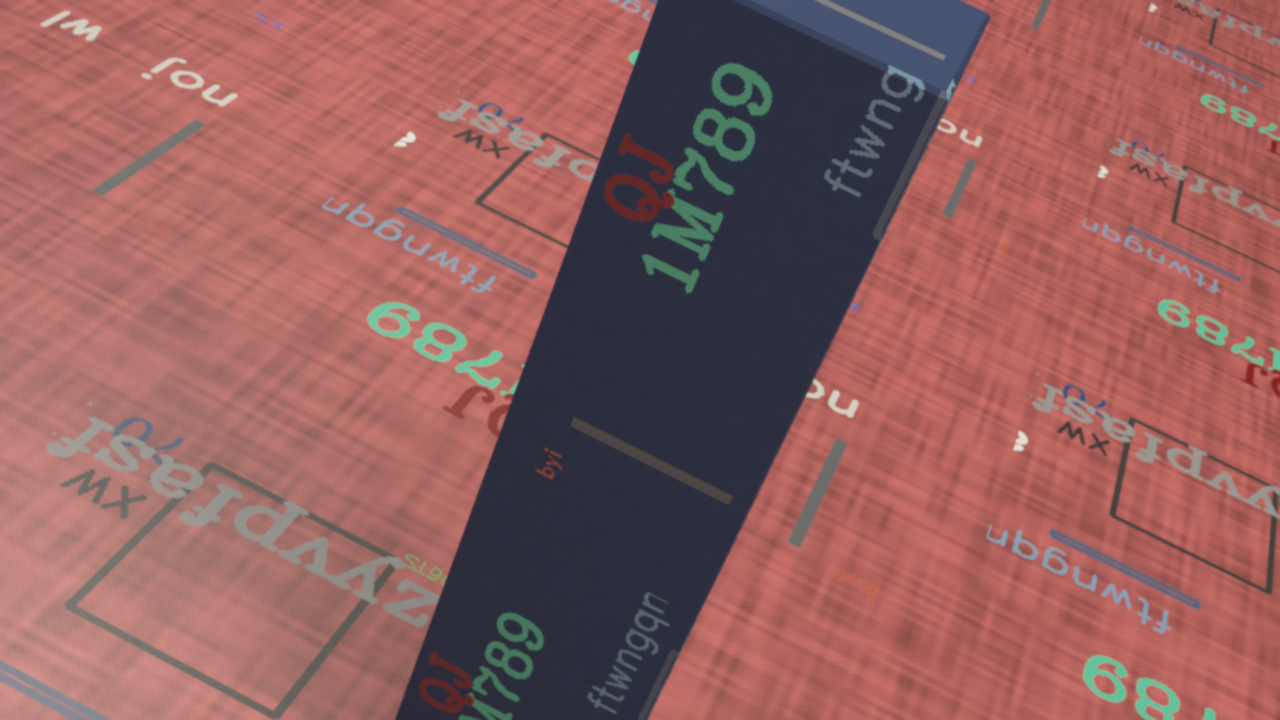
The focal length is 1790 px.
Relative to the camera, is the spot at pixel (517, 715) farther off than the spot at pixel (666, 323)?
Answer: yes
Is the spot at pixel (758, 192) farther from the camera than the spot at pixel (826, 381)?
Answer: no
How far into the scene is the spot at pixel (920, 463), counting from the camera? Roughly is fine.
Answer: Estimated at 52 cm.
